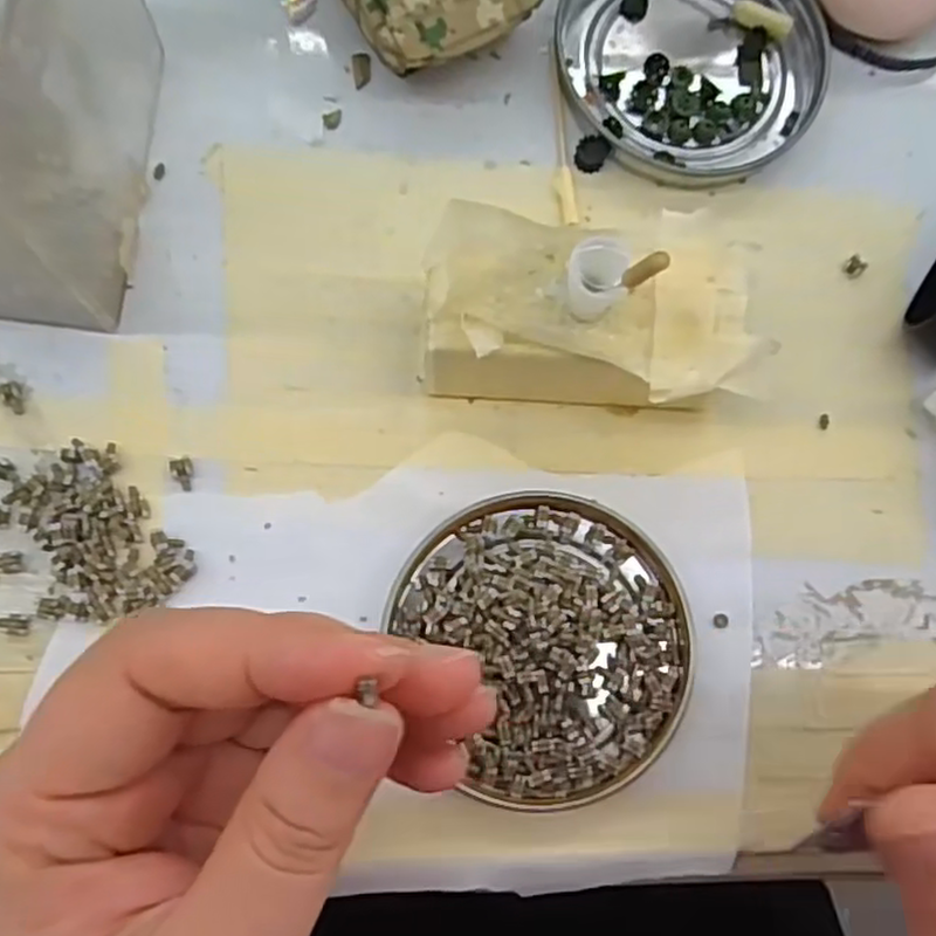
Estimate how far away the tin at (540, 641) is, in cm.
21.8
